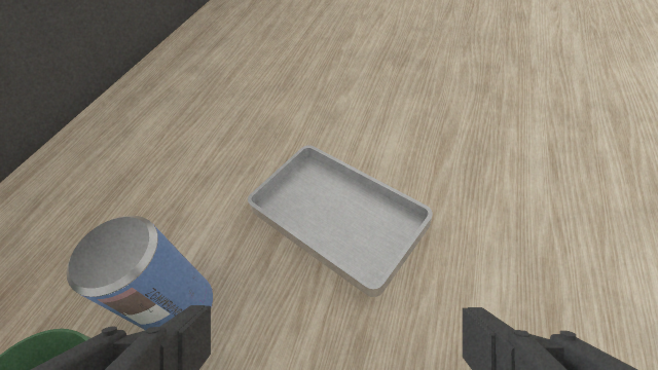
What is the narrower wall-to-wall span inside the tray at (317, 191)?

10.4cm

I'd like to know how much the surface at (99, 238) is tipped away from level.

0 deg

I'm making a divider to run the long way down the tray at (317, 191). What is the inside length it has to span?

17.7cm

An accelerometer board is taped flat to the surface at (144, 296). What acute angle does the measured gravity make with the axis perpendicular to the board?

90 deg

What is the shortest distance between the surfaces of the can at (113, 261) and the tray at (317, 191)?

8.8cm

